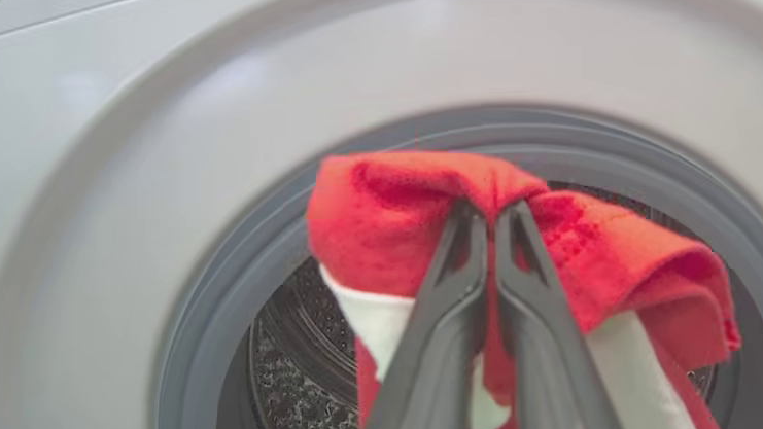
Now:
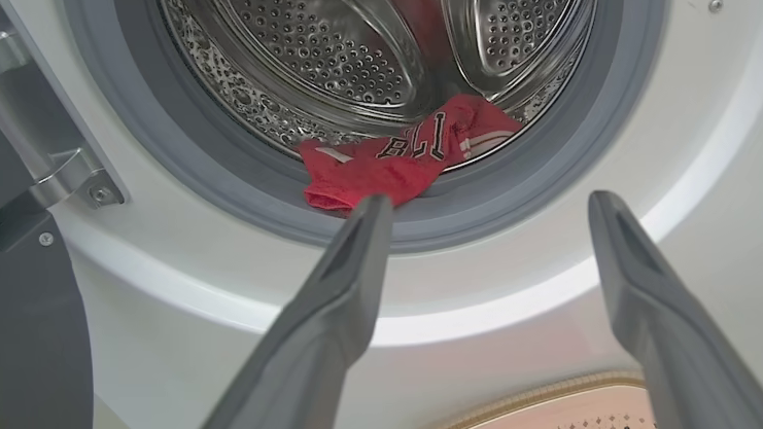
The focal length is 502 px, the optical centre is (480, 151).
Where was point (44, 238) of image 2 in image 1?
out of view
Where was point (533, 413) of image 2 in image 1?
out of view
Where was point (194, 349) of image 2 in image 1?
out of view
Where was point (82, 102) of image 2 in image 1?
out of view
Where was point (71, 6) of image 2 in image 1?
out of view
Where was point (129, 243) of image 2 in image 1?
out of view
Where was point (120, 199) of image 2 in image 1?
out of view
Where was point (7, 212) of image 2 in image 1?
out of view
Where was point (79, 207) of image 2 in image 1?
out of view
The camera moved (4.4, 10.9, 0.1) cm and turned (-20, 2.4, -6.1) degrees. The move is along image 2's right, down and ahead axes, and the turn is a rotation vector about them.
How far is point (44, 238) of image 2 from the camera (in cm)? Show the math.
Same point in image 1: out of view, so can't triangulate
Estimated depth ≈ 24.6 cm
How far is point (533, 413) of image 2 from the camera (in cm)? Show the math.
Same point in image 1: out of view, so can't triangulate
Estimated depth ≈ 36.2 cm
